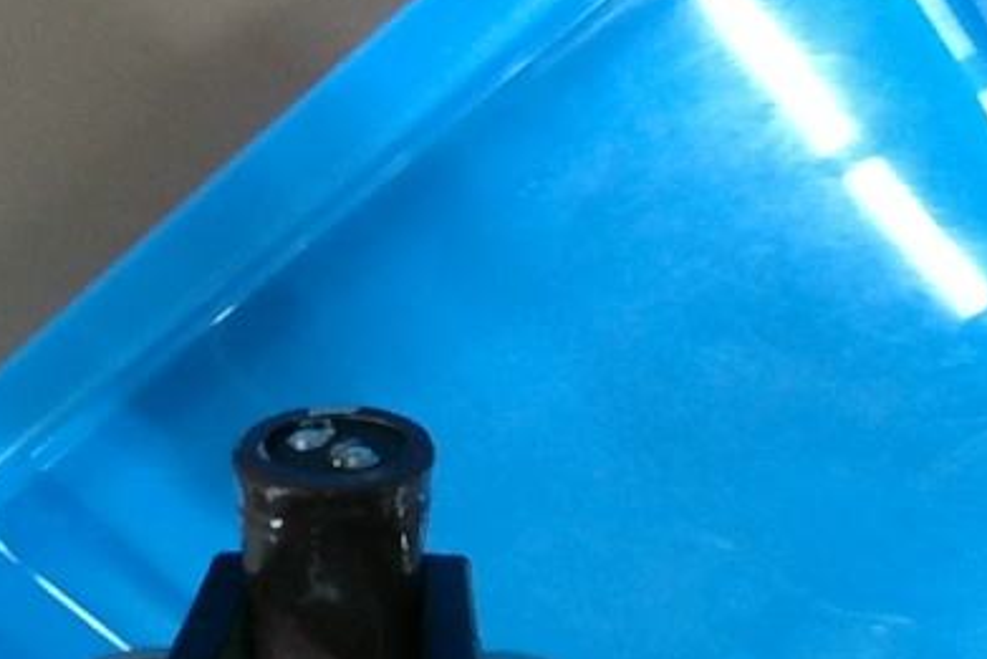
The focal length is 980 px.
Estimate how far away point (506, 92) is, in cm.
16.5
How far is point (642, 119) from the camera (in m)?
0.165
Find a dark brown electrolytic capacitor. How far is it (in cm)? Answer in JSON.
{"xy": [331, 478], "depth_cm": 13.7}
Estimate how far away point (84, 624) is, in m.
0.218
